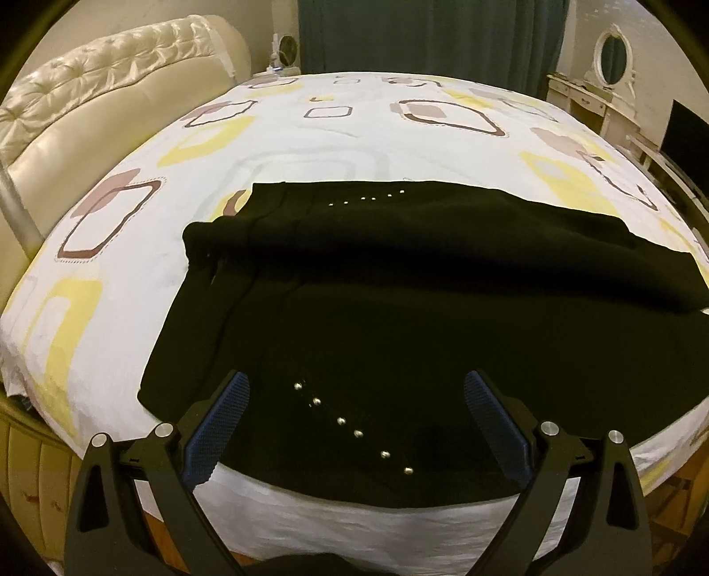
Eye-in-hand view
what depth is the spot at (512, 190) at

approx. 304 millimetres

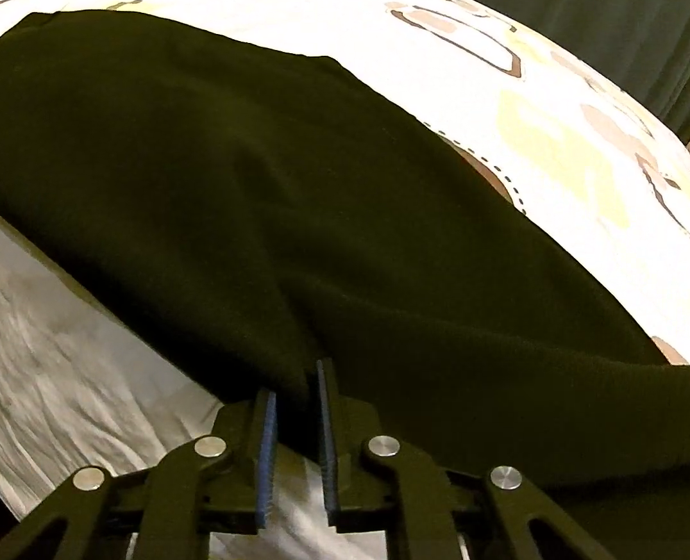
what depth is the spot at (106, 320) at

approx. 119 millimetres

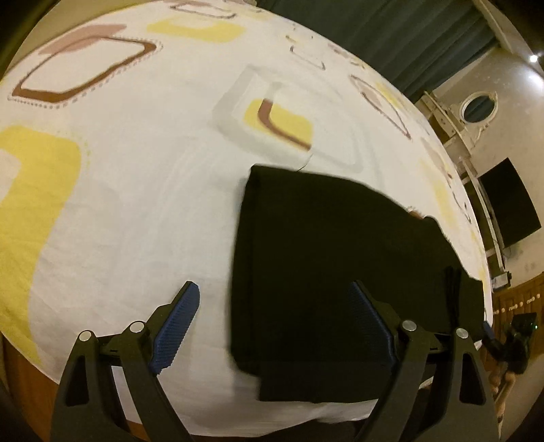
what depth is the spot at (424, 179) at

approx. 404 millimetres

